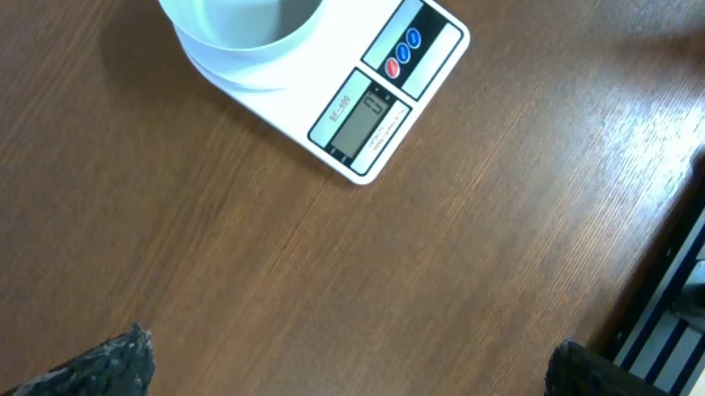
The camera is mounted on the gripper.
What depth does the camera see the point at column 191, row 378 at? 34.1cm
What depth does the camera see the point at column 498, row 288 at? 33.8cm
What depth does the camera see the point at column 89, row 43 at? 36.8cm
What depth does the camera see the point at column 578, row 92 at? 34.8cm
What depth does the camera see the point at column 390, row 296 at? 34.1cm
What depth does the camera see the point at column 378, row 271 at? 34.3cm
